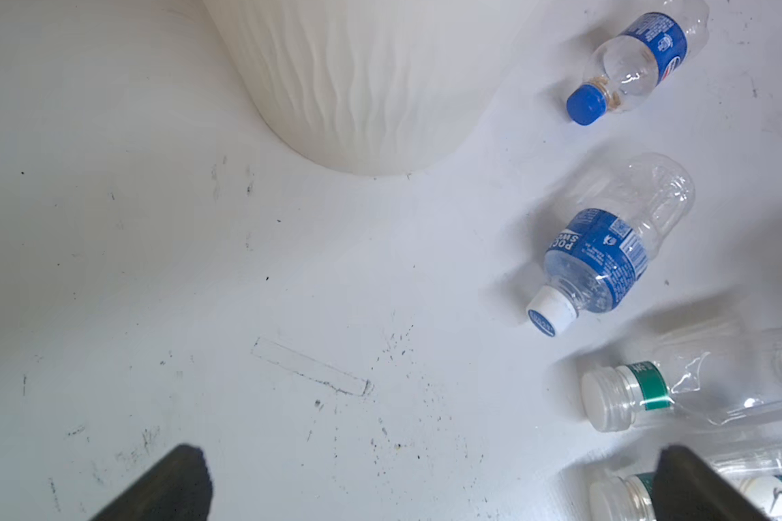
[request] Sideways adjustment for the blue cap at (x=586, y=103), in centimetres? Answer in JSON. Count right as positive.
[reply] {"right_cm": 13.7}
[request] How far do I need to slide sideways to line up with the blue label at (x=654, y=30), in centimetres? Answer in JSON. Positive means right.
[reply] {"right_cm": 20.0}
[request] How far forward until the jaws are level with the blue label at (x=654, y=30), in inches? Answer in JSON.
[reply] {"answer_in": 14.3}
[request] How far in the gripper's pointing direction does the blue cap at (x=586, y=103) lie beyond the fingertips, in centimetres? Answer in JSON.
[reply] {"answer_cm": 32.8}
